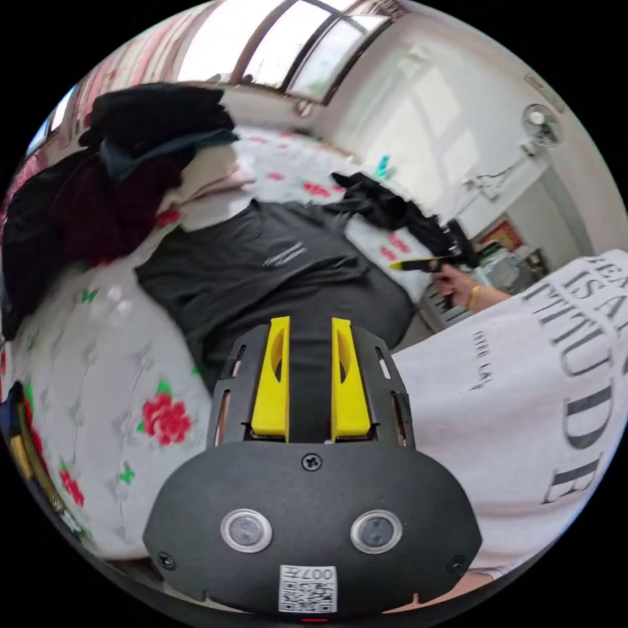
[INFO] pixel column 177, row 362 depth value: 23.4 cm
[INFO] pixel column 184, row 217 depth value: 35.5 cm
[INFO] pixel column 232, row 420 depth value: 6.0 cm
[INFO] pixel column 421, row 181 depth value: 125.4 cm
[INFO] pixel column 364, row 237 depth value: 61.5 cm
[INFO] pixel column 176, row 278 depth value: 28.0 cm
